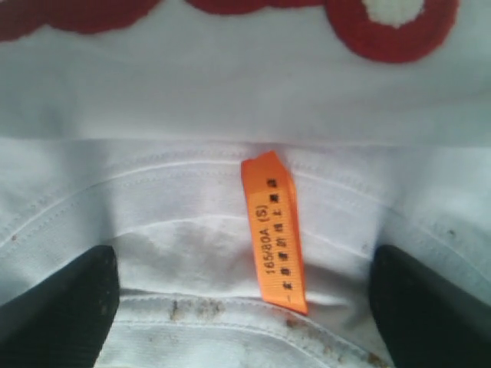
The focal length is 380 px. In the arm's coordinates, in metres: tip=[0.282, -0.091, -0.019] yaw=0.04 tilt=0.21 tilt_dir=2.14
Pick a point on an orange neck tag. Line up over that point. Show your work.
Orange neck tag: pixel (275, 230)
Going straight down, the gripper lands at: (243, 269)
Gap right in the image ≈ 0.010 m
Gap up in the image ≈ 0.017 m
Image right, in the arm's axes = (cos(yaw), sin(yaw)) = (cos(0.04), sin(0.04)) = (0.999, 0.040)
Image up, in the arm's axes = (-sin(yaw), cos(yaw)) = (-0.040, 0.999)
Move = gap right * image right + gap up * image up = 0.010 * (0.999, 0.040) + 0.017 * (-0.040, 0.999) = (0.009, 0.017) m
Target = tip + move = (0.282, -0.091) + (0.009, 0.017) = (0.291, -0.074) m
Length of the move = sqrt(0.009^2 + 0.017^2) = 0.019 m
Lined up before the move (within 0.02 m)? 0.019 < 0.02, so yes
